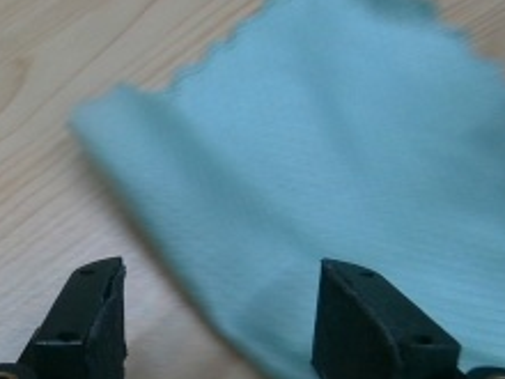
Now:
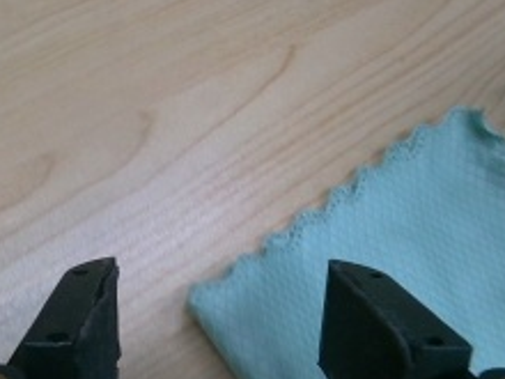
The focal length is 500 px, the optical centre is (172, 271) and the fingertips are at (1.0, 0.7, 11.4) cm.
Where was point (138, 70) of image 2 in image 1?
[14, 22]
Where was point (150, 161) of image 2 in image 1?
[26, 104]
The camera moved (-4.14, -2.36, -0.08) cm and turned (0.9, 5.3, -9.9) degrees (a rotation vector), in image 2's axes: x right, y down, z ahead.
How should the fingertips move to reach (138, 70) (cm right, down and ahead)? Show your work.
Same point in image 1: (14, 22)
Lens distortion: small
With the camera's turn undone = (14, 22) rotated by (-0.9, -5.3, 9.9) degrees = (10, -4)
Shift in x = 10 − 138 = -128 px
Pixels from centre = 10 − 172 = -162 px
Depth = (focal length × move right − pixels from centre × move ahead) / shift = (500 × (-4.14) − (-162) × (-0.08)) / (-128) = (-2070 − 12.96) / (-128) = -2082.96 / (-128) = 16.3 cm
Right of the camera = (x − centre x) × depth / focal length = (138 − 172) × 16.3 / 500 = -1.1 cm
Down from the camera = (y − centre y) × depth / focal length = (70 − 271) × 16.3 / 500 = -6.6 cm
From the fingertips = (right, down, depth) − fingertips = (-1.1, -6.6, 16.3) − (1.0, 0.7, 11.4) = (-2.1, -7.3, 4.9) cm
Between the fingers? no
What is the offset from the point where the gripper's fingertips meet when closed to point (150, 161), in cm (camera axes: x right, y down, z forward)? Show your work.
Same point in image 1: (26, 104)
Lens distortion: small
With the camera's turn undone = (26, 104) rotated by (-0.9, -5.3, 9.9) degrees = (7, 81)
Shift in x = 7 − 150 = -143 px
Pixels from centre = 7 − 172 = -165 px
Depth = (focal length × move right − pixels from centre × move ahead) / shift = (500 × (-4.14) − (-165) × (-0.08)) / (-143) = (-2070 − 13.2) / (-143) = -2083.2 / (-143) = 14.6 cm
Right of the camera = (x − centre x) × depth / focal length = (150 − 172) × 14.6 / 500 = -0.6 cm
Down from the camera = (y − centre y) × depth / focal length = (161 − 271) × 14.6 / 500 = -3.2 cm
From the fingertips = (right, down, depth) − fingertips = (-0.6, -3.2, 14.6) − (1.0, 0.7, 11.4) = (-1.6, -3.9, 3.2) cm
Between the fingers? no
